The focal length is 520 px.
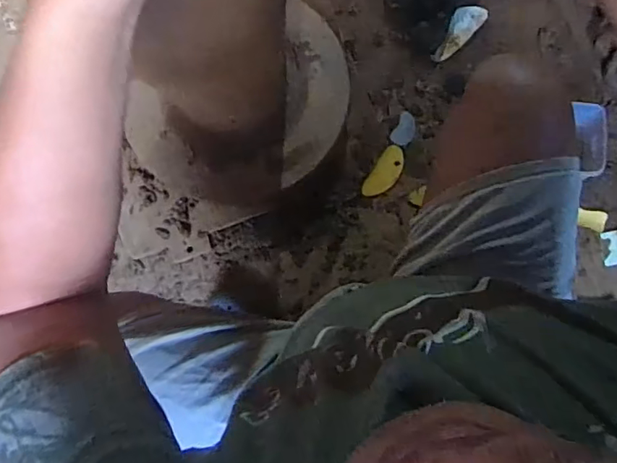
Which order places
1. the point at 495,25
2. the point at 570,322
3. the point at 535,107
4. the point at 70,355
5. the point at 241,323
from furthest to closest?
the point at 495,25 > the point at 241,323 > the point at 535,107 > the point at 70,355 > the point at 570,322

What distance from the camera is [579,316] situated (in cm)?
29.0

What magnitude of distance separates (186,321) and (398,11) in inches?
29.43

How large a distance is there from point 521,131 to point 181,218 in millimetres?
650

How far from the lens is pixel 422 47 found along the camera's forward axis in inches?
39.51

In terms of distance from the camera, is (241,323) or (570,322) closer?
(570,322)

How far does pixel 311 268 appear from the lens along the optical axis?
3.170 feet

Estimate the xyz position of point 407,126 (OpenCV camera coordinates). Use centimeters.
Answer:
(19.0, -20.1, 99.2)

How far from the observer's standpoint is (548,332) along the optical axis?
292 mm

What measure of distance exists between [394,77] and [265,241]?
0.402 m

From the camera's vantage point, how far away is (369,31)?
1028mm

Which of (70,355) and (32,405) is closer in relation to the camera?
(32,405)

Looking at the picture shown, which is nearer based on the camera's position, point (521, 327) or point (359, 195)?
point (521, 327)

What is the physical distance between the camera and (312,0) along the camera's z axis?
107.5cm

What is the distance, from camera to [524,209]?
21.26 inches

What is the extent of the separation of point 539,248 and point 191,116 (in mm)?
572

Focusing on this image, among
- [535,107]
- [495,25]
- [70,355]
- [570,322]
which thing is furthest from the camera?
[495,25]

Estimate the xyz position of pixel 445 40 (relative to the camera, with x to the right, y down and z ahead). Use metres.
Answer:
(0.271, -0.379, 1.024)

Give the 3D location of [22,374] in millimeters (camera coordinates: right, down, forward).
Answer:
(-162, 81, 310)

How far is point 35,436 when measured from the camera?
28.8 centimetres

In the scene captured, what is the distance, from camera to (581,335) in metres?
0.276

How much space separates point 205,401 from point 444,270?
29.3 cm

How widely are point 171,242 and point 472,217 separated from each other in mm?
613
